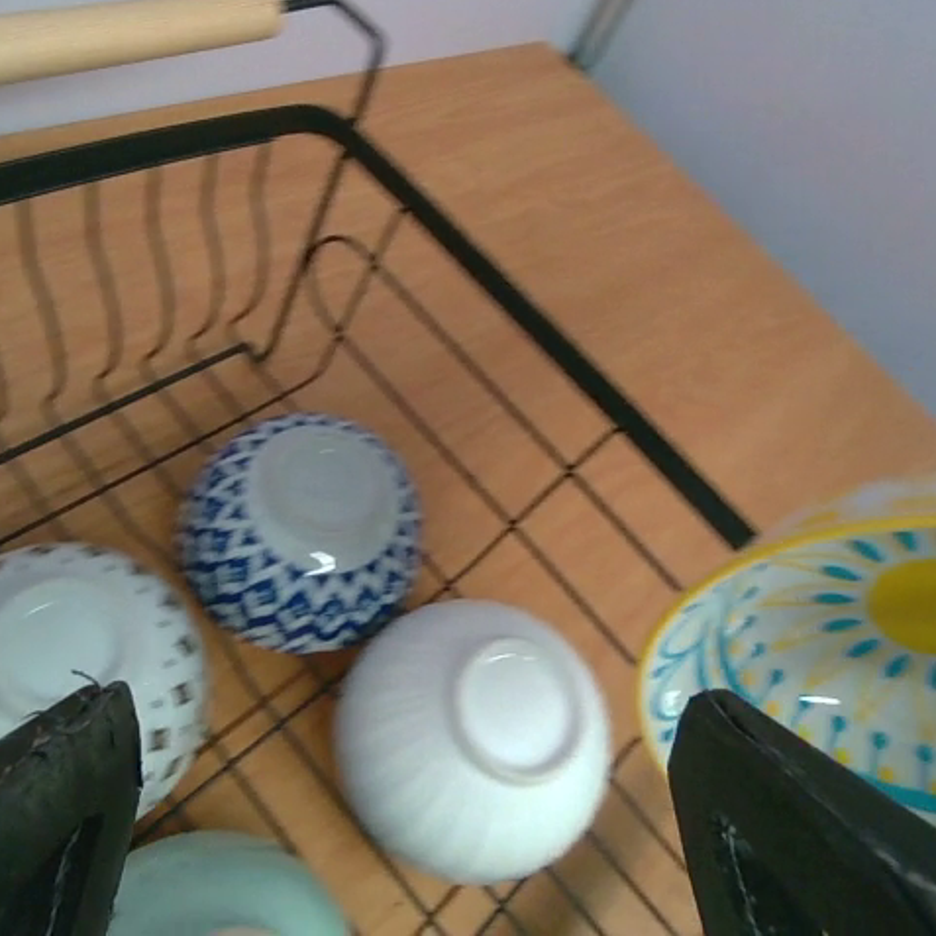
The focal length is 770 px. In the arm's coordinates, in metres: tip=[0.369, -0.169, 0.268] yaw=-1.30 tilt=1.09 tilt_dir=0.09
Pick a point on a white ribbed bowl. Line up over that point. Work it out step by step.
White ribbed bowl: pixel (473, 730)
Spot straight below the gripper: (209, 882)
Offset right in the image ≈ 0.086 m
Offset up in the image ≈ 0.052 m
Image right, in the arm's axes = (cos(yaw), sin(yaw)) = (cos(-1.30), sin(-1.30)) = (0.267, -0.964)
Image up, in the arm's axes = (-sin(yaw), cos(yaw)) = (0.964, 0.267)
Move = offset right × image right + offset up × image up = 0.086 × (0.267, -0.964) + 0.052 × (0.964, 0.267) = (0.073, -0.069) m
Target = tip + move = (0.369, -0.169) + (0.073, -0.069) = (0.442, -0.238) m
Length of the move = √(0.073² + (-0.069)²) = 0.100 m
Lined up before the move (within 0.02 m)? 0.100 ≥ 0.02, so no
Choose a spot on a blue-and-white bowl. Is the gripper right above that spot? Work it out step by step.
Blue-and-white bowl: pixel (299, 519)
Spot straight below the gripper: (209, 882)
Offset right in the image ≈ 0.015 m
Offset up in the image ≈ 0.132 m
Image right, in the arm's axes = (cos(yaw), sin(yaw)) = (cos(-1.30), sin(-1.30)) = (0.267, -0.964)
Image up, in the arm's axes = (-sin(yaw), cos(yaw)) = (0.964, 0.267)
Move = offset right × image right + offset up × image up = 0.015 × (0.267, -0.964) + 0.132 × (0.964, 0.267) = (0.131, 0.021) m
Target = tip + move = (0.369, -0.169) + (0.131, 0.021) = (0.500, -0.148) m
Length of the move = √(0.131² + 0.021²) = 0.133 m
Lined up (within 0.02 m)? 0.133 ≥ 0.02, so no
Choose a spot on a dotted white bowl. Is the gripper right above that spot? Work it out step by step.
Dotted white bowl: pixel (46, 621)
Spot straight below the gripper: (209, 882)
Offset right in the image ≈ -0.069 m
Offset up in the image ≈ 0.074 m
Image right, in the arm's axes = (cos(yaw), sin(yaw)) = (cos(-1.30), sin(-1.30)) = (0.267, -0.964)
Image up, in the arm's axes = (-sin(yaw), cos(yaw)) = (0.964, 0.267)
Move = offset right × image right + offset up × image up = -0.069 × (0.267, -0.964) + 0.074 × (0.964, 0.267) = (0.053, 0.086) m
Target = tip + move = (0.369, -0.169) + (0.053, 0.086) = (0.422, -0.083) m
Length of the move = √(0.053² + 0.086²) = 0.101 m
Lined up (within 0.02 m)? 0.101 ≥ 0.02, so no
